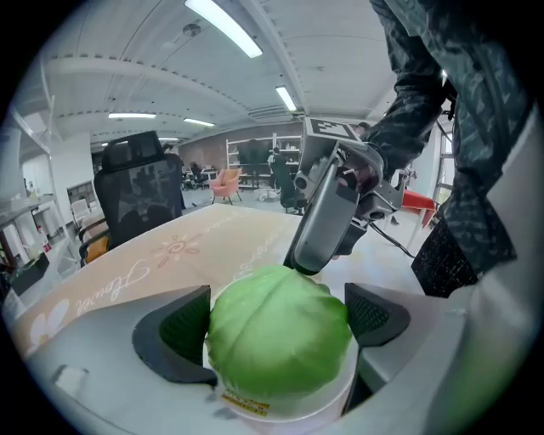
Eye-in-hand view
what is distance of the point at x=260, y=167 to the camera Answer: Maybe 423.1 cm.
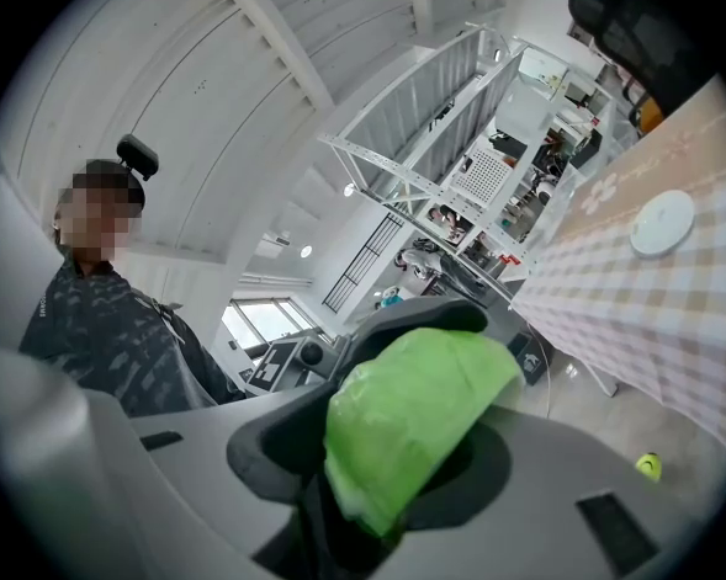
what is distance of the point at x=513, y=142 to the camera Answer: Maybe 64.4 cm.
